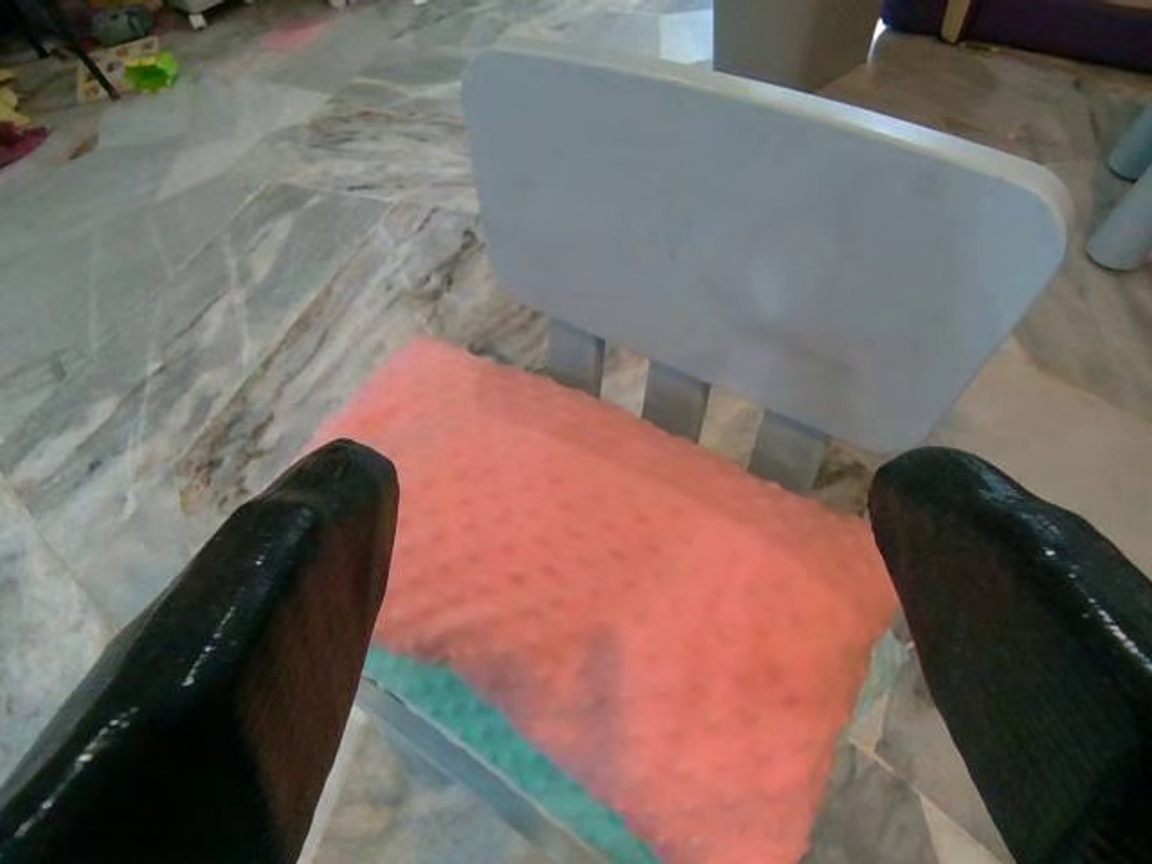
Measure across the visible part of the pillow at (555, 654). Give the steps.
Real span ≈ 25.0 cm
Opposite edges: (500, 777), (657, 431)
Span in pixels = sqrt((657 - 500)^2 + (777 - 431)^2) = 380 px
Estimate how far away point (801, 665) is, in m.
0.39
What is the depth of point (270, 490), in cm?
8.7
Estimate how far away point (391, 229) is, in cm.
141.1
